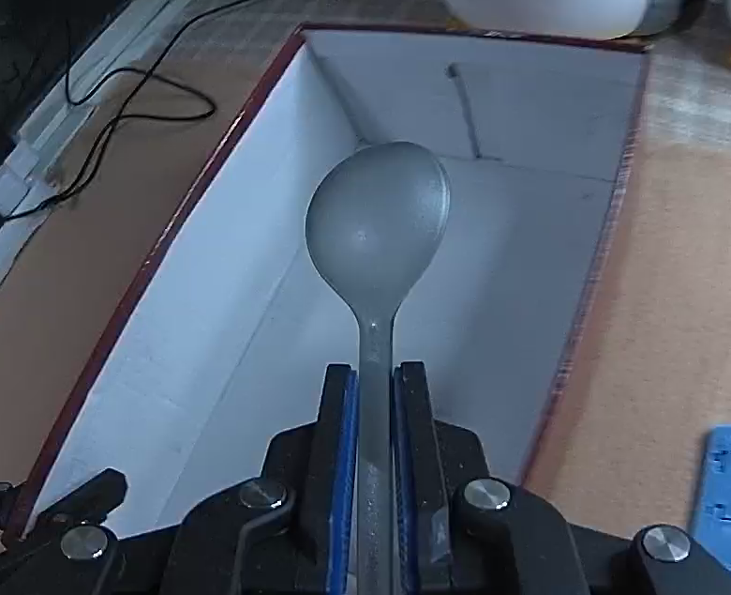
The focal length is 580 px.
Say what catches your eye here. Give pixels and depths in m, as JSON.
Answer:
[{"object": "grey spoon", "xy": [376, 227], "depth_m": 0.135}, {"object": "box", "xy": [521, 105], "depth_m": 0.278}]

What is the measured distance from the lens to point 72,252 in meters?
0.429

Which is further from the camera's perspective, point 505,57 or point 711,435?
point 505,57

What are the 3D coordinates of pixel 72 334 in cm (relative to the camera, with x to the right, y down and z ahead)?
(-21.4, 3.2, 38.7)

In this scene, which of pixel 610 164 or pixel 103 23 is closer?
pixel 610 164

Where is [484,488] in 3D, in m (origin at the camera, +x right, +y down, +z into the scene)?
(0.017, 0.028, 0.081)

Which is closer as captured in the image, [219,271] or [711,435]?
[711,435]

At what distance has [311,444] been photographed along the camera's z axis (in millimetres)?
95

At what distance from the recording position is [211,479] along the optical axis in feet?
0.977

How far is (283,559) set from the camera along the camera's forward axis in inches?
2.87

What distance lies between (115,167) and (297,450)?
443 mm

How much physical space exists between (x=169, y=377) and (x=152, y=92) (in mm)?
337

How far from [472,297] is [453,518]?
22.6cm

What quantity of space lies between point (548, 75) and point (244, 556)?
0.248 m

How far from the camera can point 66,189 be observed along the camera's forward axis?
0.475 meters

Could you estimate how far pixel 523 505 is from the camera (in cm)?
7.7

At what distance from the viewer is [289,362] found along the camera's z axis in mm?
317

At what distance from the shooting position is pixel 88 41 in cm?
55.0
